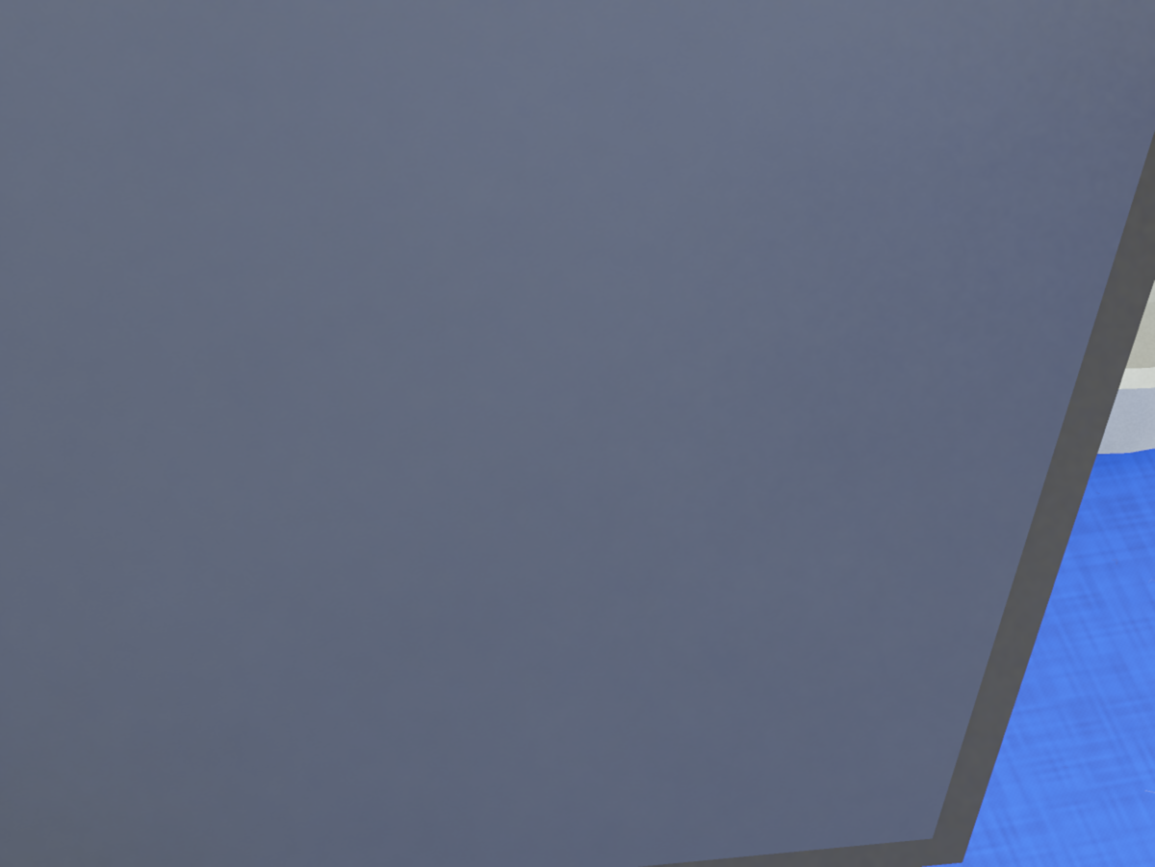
depth check: the point at (1112, 691) vs the point at (856, 797), which is farther
(a) the point at (856, 797) (b) the point at (1112, 691)
Answer: b
In this photo, does the point at (846, 622) lie less than 300 mm from the point the shot was taken from?
(a) Yes (b) No
Answer: b
From the point at (1112, 691), how far is the point at (834, 852)?
(a) 329 mm (b) 202 mm (c) 536 mm
Answer: b
Measure how far the point at (846, 622) and the point at (586, 555) are from each other.
(a) 59 mm (b) 121 mm (c) 250 mm (d) 513 mm
Answer: a
Estimate the camera's range to the point at (89, 722).
(a) 861 mm (b) 550 mm
Answer: b
Quick one: depth of the point at (834, 852)?
(a) 628 mm (b) 375 mm
Answer: a
